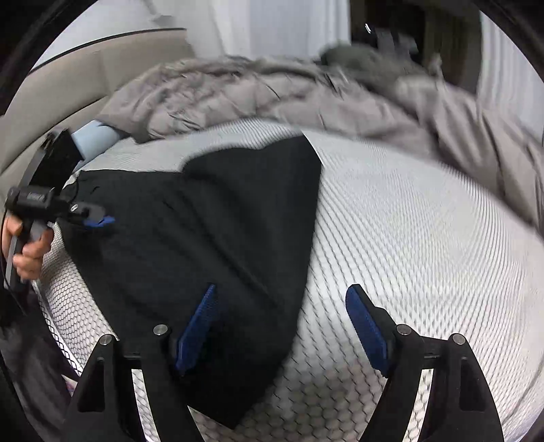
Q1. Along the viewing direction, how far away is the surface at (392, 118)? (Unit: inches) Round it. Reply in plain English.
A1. It's 17 inches away.

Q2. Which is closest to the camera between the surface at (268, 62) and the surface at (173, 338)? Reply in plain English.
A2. The nearer one is the surface at (173, 338).

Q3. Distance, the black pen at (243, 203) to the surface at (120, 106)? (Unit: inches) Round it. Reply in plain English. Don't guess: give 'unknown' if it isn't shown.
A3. unknown

